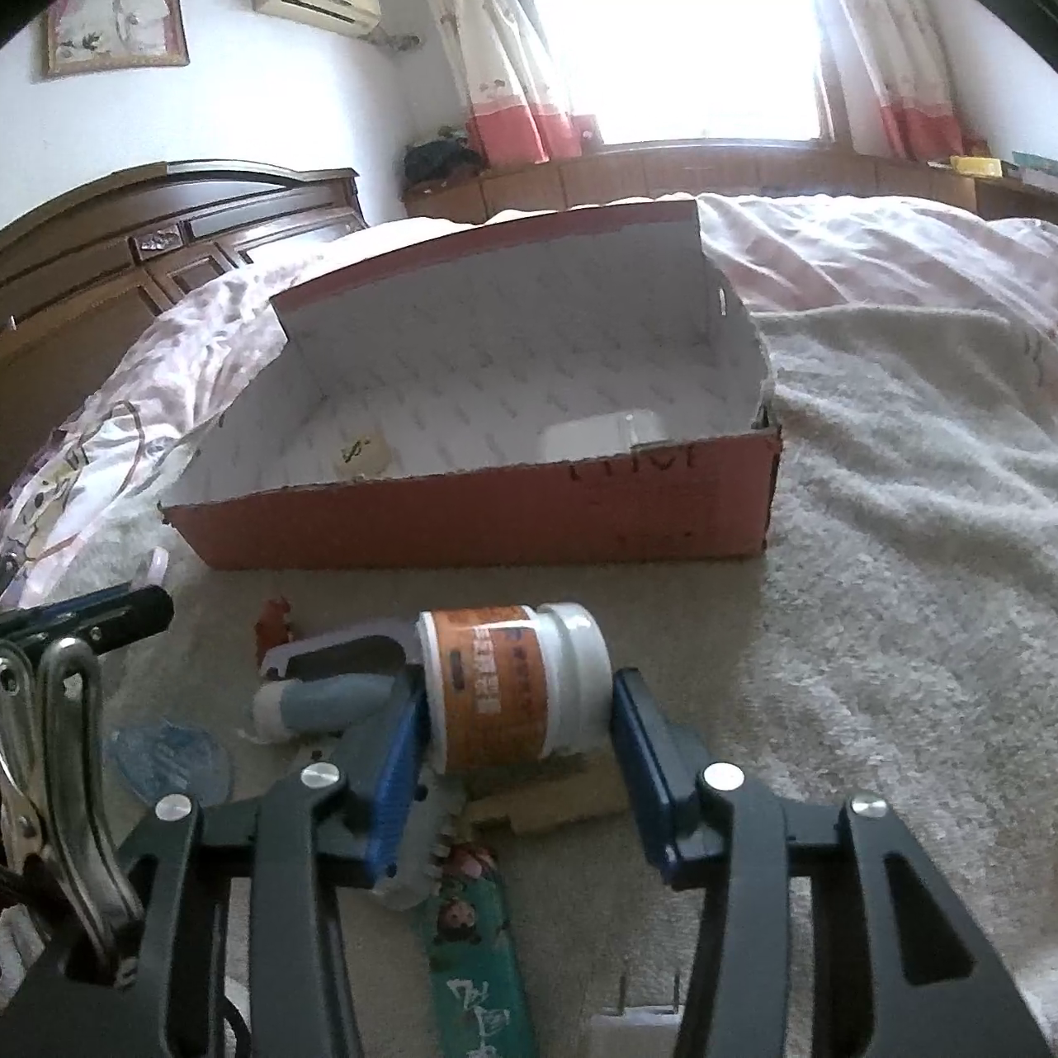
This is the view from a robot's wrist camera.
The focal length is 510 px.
How much does the orange label measure along its longest side? No need to be exact. Write numbers in words.
=> four centimetres
Let's figure out how wide the orange label is. No need to be exact. Write numbers in words.
=> two centimetres
How far is the green printed strip from me, looking through this camera? No need to be exact. Write numbers in words.
=> nine centimetres
